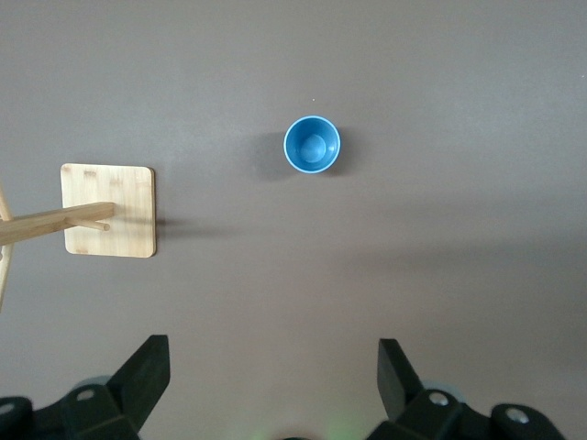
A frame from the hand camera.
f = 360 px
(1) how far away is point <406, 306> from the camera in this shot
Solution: 0.626 meters, roughly.
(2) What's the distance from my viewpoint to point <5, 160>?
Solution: 0.610 meters or so.
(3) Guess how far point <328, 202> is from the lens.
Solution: The camera is 0.601 meters from point <328, 202>.
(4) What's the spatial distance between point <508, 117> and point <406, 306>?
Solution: The distance is about 0.355 meters.
